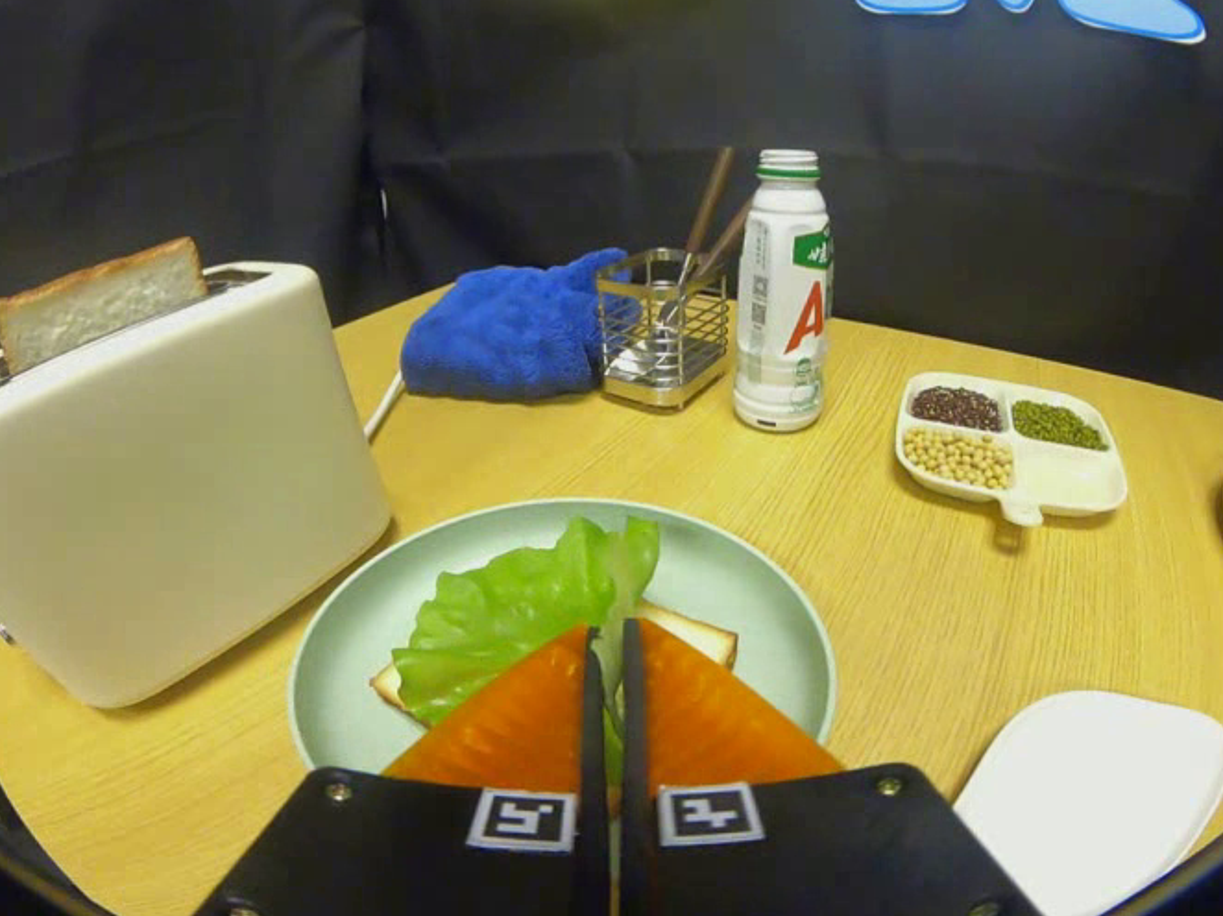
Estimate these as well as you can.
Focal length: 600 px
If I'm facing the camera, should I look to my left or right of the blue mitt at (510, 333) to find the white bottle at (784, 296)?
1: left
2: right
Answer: 1
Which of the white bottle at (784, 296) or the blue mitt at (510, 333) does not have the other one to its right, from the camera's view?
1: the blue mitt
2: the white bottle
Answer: 2
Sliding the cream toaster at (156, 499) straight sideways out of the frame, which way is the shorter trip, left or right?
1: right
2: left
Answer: 2
